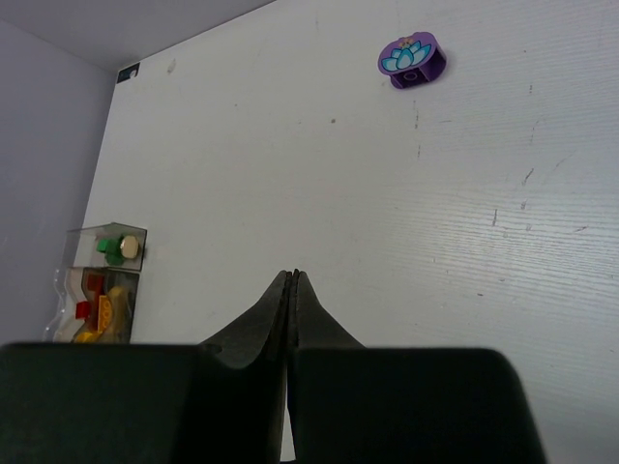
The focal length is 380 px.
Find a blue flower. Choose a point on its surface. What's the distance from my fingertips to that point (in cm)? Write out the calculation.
Where the fingertips would meet: pixel (293, 279), depth: about 14.9 cm
Blue flower: pixel (402, 58), depth: about 38.5 cm
Forward = object depth - fingertip depth = 38.5 - 14.9 = 23.6 cm
Right of the fingertips: about 10.2 cm
Down from the fingertips: about -20.0 cm
Straight-line distance = sqrt(forward^2 + right^2 + down^2) = sqrt(23.6^2 + 10.2^2 + (-20.0)^2) = 32.6 cm
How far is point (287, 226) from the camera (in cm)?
48.4
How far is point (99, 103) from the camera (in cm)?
94.6
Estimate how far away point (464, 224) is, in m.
0.348
